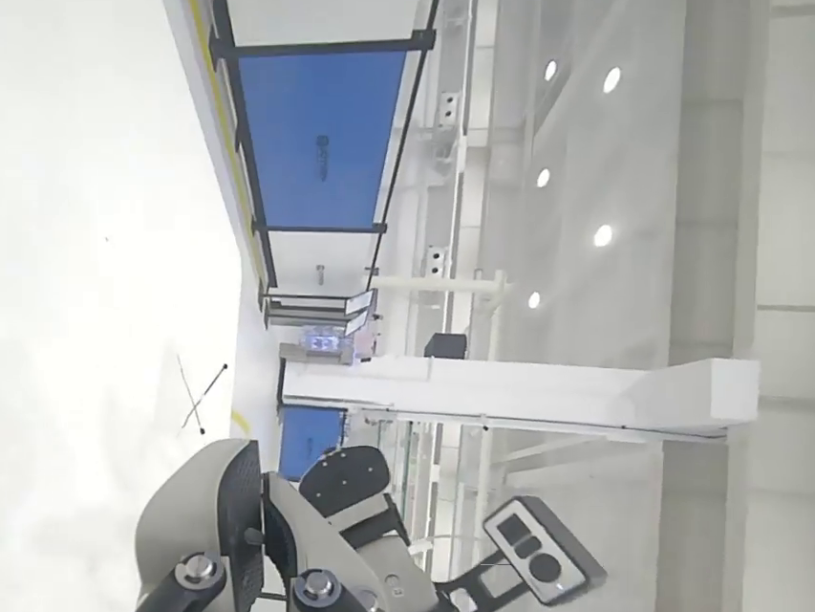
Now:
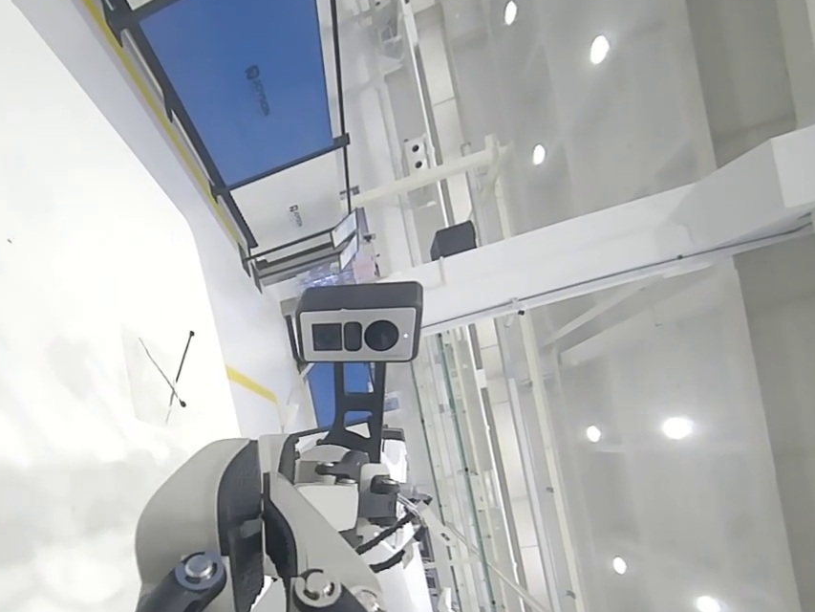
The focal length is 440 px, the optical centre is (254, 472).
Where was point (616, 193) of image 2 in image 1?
[589, 356]
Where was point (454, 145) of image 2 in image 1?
[468, 267]
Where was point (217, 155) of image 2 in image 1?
[266, 195]
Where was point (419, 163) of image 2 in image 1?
[436, 270]
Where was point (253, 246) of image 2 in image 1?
[273, 286]
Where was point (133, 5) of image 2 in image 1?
[238, 42]
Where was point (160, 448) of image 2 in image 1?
[167, 466]
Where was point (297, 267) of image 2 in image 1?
[306, 319]
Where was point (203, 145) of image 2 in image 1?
[254, 183]
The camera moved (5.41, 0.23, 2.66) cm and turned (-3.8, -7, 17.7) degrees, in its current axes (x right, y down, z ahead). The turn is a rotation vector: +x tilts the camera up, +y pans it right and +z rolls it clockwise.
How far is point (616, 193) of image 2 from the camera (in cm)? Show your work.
Match in image 1: (589, 356)
Lens distortion: too large to triangulate
Depth by eye ≈ 274.4 cm
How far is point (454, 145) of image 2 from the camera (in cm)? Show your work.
Match in image 1: (468, 267)
Lens distortion: small
Corrected for the turn = (468, 267) rotated by (3.8, 7, -17.7) degrees = (461, 145)
Parallax in x = 461 − 454 = 7 px, too small to triangulate
Depth by eye ≈ 362.6 cm
